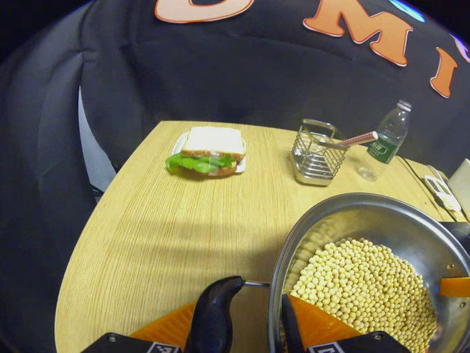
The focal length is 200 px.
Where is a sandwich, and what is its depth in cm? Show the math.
Location: (210, 154)
Endpoints: (181, 149), (245, 153)
Apparent size = sqrt((245 - 181)^2 + (153 - 149)^2) = 64 px
Real size: about 10.3 cm
Depth = focal length * real size / apparent size = 200 * 10.3 / 64 = 32.2 cm
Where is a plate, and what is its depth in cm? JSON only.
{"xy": [240, 170], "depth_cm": 33.2}
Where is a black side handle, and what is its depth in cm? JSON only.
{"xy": [210, 328], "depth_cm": 8.5}
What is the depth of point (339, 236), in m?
0.20
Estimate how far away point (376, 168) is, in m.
0.35
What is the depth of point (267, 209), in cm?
28.7
